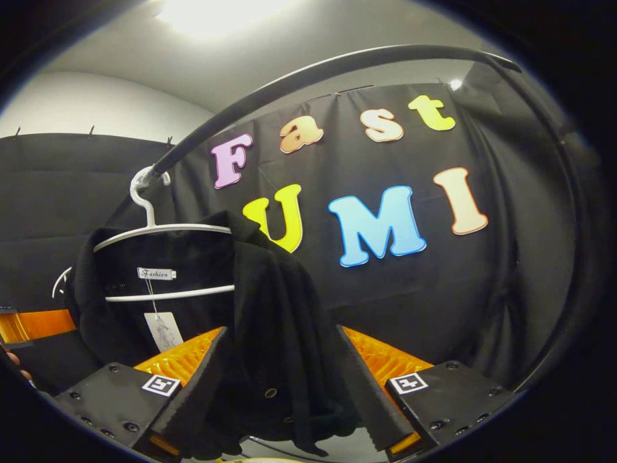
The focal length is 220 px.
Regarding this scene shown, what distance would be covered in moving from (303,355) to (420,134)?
1.038 m

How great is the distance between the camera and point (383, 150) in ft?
2.790

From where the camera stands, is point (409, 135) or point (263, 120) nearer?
point (409, 135)

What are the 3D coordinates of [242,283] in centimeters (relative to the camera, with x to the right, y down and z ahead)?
(-6.8, 6.1, 20.9)

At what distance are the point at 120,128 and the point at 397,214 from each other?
2.054 metres

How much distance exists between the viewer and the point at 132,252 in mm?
218

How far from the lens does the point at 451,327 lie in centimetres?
68.4

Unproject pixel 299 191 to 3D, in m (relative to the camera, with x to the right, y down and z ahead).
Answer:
(-0.037, -0.206, 0.954)

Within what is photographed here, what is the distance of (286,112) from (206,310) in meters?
1.168

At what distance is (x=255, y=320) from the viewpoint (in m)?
0.212

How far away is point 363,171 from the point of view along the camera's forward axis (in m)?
0.870

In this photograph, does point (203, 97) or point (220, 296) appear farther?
point (203, 97)

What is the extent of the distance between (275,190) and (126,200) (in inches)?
38.03

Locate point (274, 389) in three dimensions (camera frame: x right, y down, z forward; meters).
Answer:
(-0.041, 0.262, 0.231)

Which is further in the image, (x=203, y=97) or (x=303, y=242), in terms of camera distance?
(x=203, y=97)

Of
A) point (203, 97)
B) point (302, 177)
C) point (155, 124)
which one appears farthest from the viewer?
point (203, 97)

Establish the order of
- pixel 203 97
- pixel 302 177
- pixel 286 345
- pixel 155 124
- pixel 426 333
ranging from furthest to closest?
pixel 203 97
pixel 155 124
pixel 302 177
pixel 426 333
pixel 286 345

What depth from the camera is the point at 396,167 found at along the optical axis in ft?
2.709

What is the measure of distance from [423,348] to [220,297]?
35.47 inches

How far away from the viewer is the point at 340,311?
827 mm

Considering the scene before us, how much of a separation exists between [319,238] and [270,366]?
27.51 inches

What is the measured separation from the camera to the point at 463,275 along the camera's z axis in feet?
2.291

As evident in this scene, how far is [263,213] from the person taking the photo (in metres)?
1.009
